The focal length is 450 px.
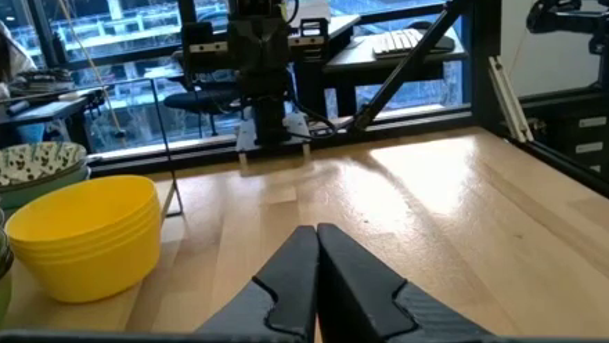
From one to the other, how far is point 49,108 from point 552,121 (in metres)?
1.96

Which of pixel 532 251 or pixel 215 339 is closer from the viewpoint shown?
pixel 215 339

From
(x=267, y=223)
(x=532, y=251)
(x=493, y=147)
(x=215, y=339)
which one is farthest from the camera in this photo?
(x=493, y=147)

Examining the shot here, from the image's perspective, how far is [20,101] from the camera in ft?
6.69

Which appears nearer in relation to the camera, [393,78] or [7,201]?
[7,201]

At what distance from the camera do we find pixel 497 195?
56.5 centimetres

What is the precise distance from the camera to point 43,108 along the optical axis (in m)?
1.96

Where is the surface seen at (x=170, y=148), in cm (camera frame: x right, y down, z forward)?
(-25.1, -4.3, 82.3)

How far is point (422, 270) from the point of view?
0.43 metres

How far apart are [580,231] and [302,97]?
0.82m

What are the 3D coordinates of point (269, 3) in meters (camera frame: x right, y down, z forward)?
(-0.047, -0.220, 0.580)

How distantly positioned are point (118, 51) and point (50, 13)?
48.9 cm

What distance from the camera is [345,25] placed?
140.2 centimetres

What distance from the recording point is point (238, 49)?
0.58 m

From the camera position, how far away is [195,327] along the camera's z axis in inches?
15.23

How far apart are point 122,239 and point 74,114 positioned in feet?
6.48

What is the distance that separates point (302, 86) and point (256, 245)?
2.461 feet

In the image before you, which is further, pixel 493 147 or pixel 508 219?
pixel 493 147

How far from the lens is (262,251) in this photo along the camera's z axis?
1.629 ft

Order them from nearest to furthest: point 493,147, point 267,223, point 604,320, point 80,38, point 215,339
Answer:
point 215,339 → point 604,320 → point 267,223 → point 493,147 → point 80,38

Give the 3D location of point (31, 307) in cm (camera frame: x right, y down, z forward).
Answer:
(-24.3, 12.1, 37.9)

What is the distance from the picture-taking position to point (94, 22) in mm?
2927

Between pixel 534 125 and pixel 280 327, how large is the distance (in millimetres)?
867
